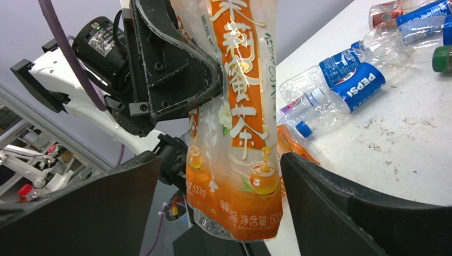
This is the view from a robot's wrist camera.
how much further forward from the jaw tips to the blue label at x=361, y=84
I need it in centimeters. 23.3 centimeters
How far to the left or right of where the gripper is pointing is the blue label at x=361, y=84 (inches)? right: 9.6 inches
